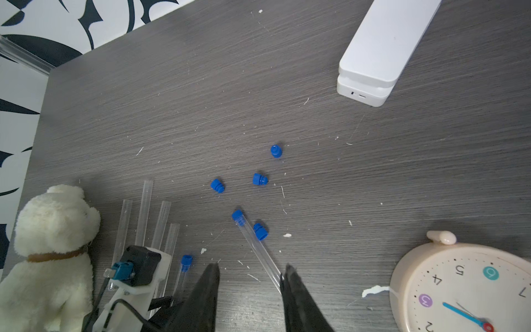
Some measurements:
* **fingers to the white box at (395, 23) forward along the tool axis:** 0.20m.
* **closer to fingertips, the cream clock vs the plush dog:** The cream clock.
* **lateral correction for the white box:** Right.
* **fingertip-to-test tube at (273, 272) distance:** 0.18m.
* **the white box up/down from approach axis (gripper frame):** Up 0.13m.
